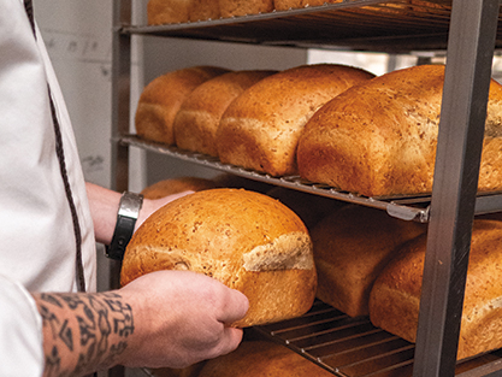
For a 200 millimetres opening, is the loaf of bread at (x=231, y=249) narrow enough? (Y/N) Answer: Y
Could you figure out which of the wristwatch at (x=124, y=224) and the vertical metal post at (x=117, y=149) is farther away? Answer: the vertical metal post
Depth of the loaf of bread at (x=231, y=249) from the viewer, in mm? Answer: 649 millimetres
